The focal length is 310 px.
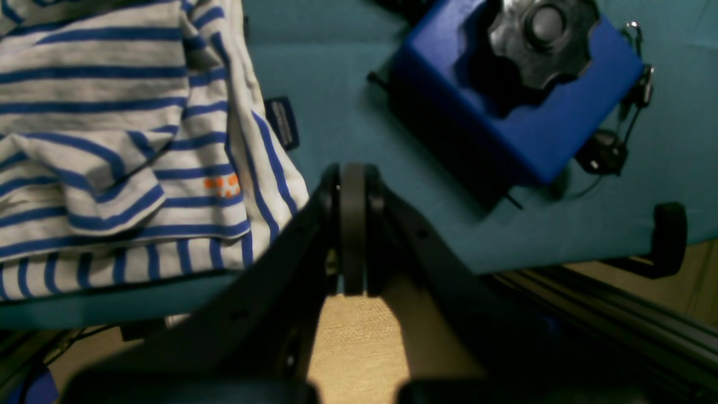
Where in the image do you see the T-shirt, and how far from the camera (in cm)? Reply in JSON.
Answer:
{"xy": [113, 139], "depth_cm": 15.3}

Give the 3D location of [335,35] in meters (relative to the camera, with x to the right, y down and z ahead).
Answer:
(-0.015, -0.105, 0.193)

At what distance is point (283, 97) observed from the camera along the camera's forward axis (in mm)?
191

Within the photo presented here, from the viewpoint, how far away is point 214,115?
0.168 m

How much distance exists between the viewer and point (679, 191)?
263 mm

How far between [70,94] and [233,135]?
8.1cm

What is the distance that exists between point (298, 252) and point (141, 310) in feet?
0.562

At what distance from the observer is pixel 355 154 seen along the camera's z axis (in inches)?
8.07

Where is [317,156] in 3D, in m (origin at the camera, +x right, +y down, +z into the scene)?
(-0.027, -0.030, 0.200)

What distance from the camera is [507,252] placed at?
237 mm

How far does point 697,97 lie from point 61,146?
45.1 cm

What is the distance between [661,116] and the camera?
25.0 cm

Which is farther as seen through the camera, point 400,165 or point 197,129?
point 400,165

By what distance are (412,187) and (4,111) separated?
0.234m

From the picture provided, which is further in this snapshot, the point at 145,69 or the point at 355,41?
the point at 355,41

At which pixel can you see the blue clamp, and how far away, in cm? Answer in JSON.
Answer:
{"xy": [516, 101], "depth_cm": 17.4}

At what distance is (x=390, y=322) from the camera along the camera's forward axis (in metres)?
1.027

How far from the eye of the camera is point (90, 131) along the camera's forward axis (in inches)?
6.29
